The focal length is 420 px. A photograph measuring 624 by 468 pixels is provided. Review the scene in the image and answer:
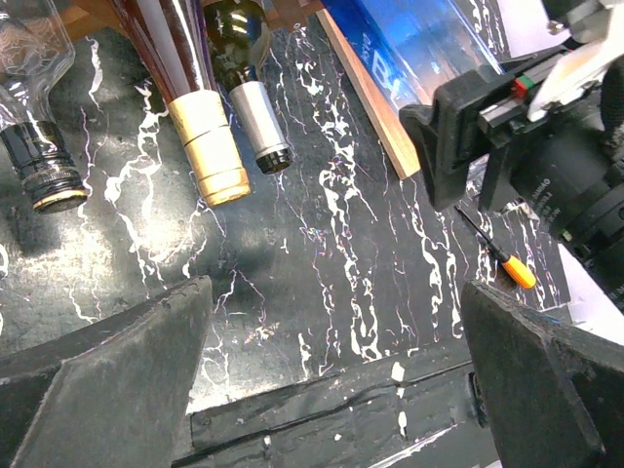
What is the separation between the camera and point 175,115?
0.802 ft

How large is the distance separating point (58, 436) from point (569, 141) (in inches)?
8.11

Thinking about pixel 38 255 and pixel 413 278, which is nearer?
pixel 38 255

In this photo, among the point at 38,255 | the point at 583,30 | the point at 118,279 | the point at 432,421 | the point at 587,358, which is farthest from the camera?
the point at 432,421

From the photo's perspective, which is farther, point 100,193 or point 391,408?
point 391,408

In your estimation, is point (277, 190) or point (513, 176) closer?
point (513, 176)

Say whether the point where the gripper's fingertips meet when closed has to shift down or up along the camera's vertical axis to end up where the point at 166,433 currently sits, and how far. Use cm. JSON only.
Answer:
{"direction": "down", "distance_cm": 3.4}

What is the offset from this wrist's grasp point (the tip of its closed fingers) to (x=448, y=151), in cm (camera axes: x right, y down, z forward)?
(5.8, -5.9, 5.2)

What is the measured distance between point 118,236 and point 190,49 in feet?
0.548

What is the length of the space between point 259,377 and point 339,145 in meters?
0.272

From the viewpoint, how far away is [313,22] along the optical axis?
51.8cm

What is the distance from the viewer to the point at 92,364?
82 mm

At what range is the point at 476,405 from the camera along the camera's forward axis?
53.6cm

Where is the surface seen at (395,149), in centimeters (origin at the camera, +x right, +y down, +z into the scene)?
(10.7, -10.8, 53.5)

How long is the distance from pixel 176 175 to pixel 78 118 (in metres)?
0.084

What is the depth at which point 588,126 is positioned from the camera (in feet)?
0.589

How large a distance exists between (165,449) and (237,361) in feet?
0.861

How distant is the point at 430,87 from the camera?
266 mm

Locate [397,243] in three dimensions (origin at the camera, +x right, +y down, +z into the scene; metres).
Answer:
(0.106, 0.011, 0.516)

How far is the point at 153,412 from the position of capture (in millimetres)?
108

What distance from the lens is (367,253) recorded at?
1.589ft

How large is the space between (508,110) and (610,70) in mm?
39

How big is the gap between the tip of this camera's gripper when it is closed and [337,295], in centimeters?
30.3

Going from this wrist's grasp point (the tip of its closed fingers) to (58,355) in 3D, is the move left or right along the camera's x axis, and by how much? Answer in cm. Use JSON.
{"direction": "left", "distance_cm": 5.7}

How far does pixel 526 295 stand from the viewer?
0.659 m

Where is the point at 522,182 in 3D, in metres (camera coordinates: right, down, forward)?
(0.105, -0.026, 0.203)

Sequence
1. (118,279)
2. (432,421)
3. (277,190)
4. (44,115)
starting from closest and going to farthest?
1. (44,115)
2. (118,279)
3. (277,190)
4. (432,421)
